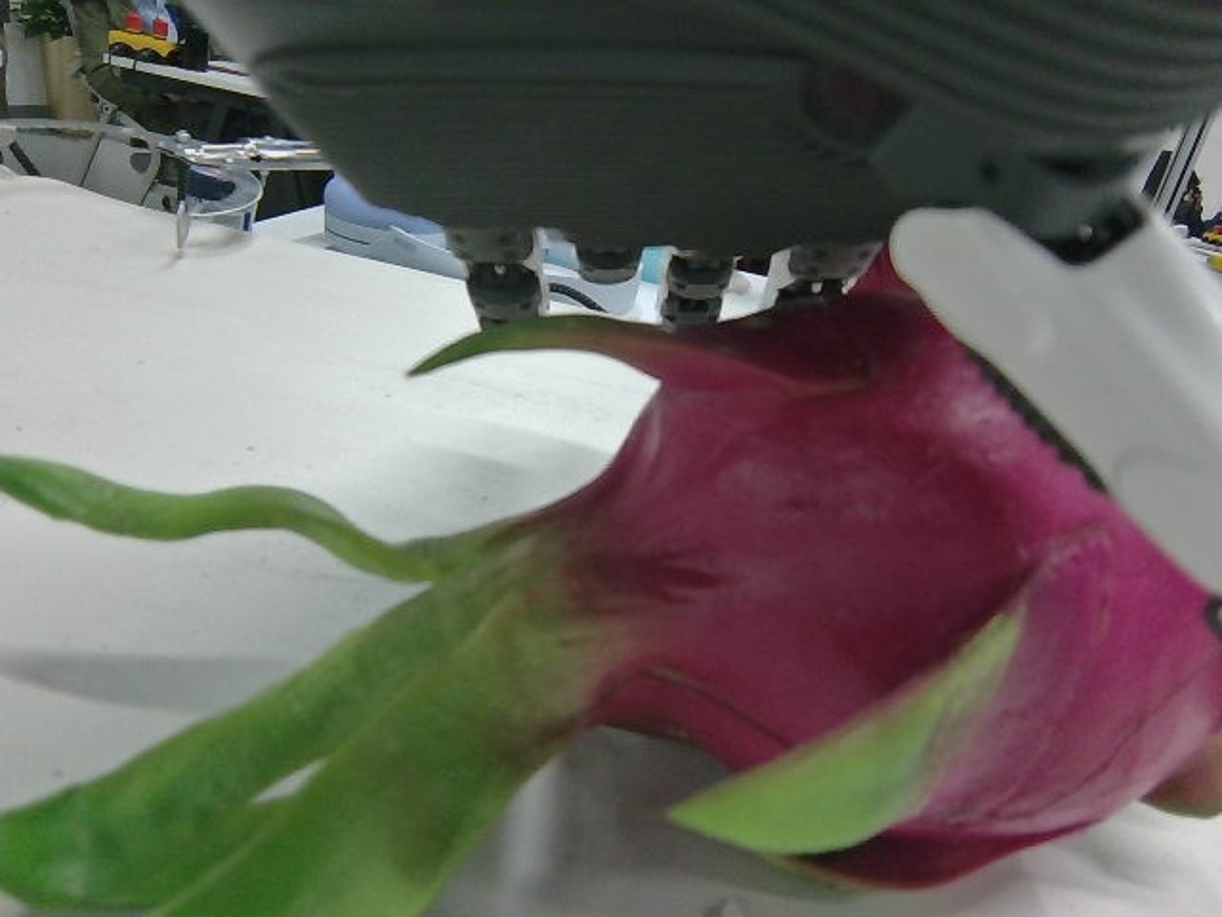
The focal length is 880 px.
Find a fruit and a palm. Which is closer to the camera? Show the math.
Fruit: at (860, 650), depth ≈ 12.5 cm
Palm: at (762, 115), depth ≈ 7.8 cm
Depths: 7.8 < 12.5
Closer: palm
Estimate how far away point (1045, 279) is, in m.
0.079
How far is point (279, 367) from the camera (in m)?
0.330
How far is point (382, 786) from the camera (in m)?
0.114
